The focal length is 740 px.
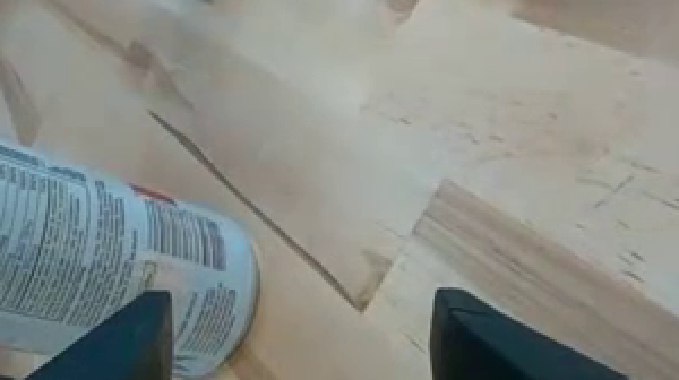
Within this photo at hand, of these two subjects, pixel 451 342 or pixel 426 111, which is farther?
pixel 426 111

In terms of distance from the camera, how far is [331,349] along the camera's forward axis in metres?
0.21

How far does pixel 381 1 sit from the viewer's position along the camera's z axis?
0.24 metres

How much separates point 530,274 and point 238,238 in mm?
98

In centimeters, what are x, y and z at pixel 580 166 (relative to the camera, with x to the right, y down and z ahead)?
(5.5, -0.5, 17.8)

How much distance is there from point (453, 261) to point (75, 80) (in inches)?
11.45

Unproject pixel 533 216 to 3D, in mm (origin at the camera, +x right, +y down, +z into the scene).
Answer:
(45, 6, 182)

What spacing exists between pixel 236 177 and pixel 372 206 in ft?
0.23

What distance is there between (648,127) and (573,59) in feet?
0.09

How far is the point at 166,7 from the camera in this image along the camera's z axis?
1.155ft

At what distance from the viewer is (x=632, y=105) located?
0.569 ft

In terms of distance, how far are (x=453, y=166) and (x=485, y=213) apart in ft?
0.06

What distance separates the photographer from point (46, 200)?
18.7 cm

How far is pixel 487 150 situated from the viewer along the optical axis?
19.7 centimetres

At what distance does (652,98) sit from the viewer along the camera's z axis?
0.17 metres

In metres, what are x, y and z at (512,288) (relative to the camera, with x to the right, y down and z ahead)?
(0.040, 0.023, 0.180)

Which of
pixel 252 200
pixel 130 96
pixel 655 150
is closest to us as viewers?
pixel 655 150

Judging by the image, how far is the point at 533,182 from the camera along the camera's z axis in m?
0.18

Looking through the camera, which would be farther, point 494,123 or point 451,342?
point 494,123

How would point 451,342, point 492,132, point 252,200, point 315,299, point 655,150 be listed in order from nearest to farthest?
point 451,342
point 655,150
point 492,132
point 315,299
point 252,200

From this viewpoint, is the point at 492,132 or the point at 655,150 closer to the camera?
the point at 655,150

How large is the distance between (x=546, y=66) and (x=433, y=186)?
42mm

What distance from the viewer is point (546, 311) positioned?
172 mm
